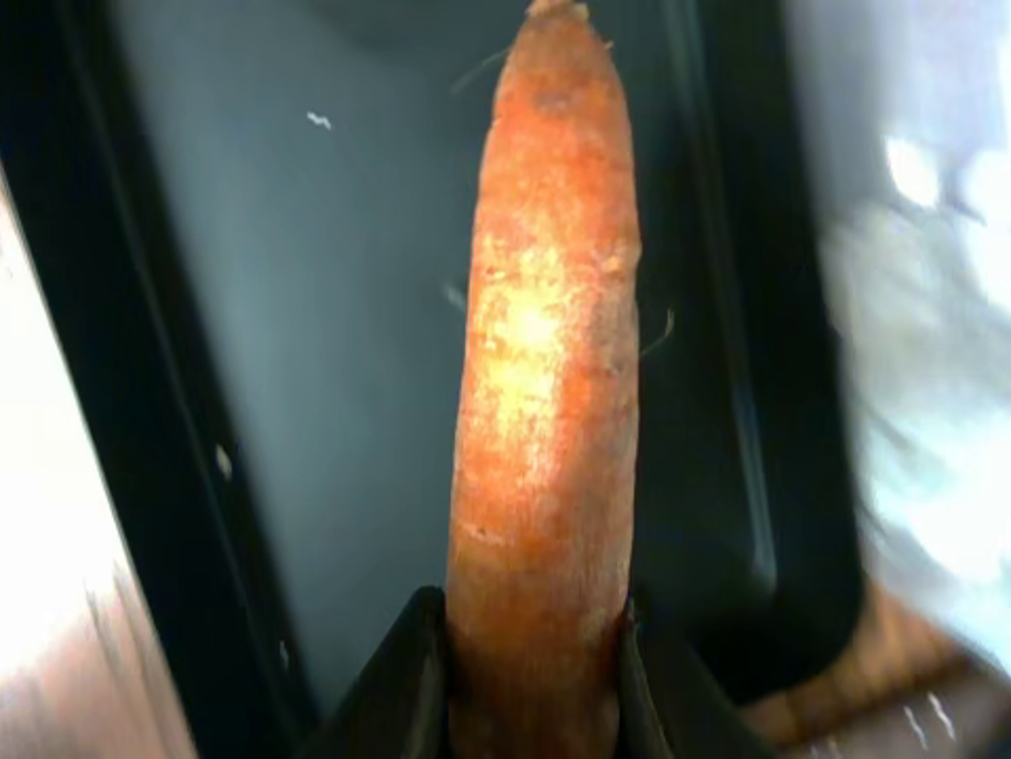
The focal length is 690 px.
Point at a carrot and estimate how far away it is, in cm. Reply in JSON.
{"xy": [546, 435], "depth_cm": 7.9}
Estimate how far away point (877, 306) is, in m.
0.199
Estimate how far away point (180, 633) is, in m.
0.177
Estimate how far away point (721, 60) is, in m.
0.198
